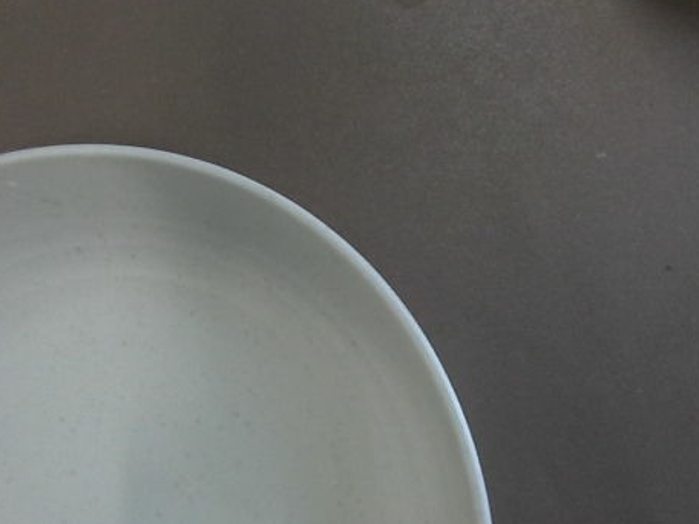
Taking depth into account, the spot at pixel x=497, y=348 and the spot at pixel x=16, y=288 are 131 mm apart.
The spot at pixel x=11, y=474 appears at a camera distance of 191 mm.
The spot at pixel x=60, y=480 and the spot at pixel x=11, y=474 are 14 mm apart.
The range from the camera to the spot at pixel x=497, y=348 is 179 mm.
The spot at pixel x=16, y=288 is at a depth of 199 mm.
